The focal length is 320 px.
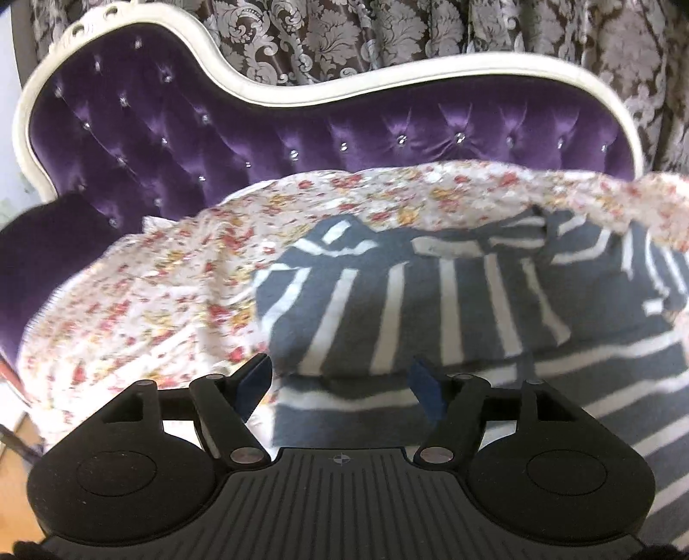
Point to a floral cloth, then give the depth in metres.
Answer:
(150, 301), 0.321 metres

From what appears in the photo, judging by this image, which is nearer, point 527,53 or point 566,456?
point 566,456

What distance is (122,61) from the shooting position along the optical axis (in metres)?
0.389

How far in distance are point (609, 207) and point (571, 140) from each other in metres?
0.152

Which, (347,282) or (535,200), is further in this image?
(535,200)

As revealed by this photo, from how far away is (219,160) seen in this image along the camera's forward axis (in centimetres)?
52.4

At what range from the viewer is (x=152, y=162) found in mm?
503

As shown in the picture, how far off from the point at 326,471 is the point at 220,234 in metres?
0.365

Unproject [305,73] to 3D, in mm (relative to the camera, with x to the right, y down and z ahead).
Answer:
(-68, -414, 520)

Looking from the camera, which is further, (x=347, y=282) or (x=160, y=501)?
(x=347, y=282)

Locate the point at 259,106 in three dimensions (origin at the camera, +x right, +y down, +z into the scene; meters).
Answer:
(-0.144, -0.322, 0.493)

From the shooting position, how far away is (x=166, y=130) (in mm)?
482

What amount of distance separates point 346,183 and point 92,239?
48.5 centimetres

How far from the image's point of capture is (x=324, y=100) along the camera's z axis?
0.474m

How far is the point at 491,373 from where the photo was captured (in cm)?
17.3

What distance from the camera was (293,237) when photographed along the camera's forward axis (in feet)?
1.198

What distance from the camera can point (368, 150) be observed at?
48.3 centimetres

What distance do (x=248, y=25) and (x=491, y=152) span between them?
46.3cm
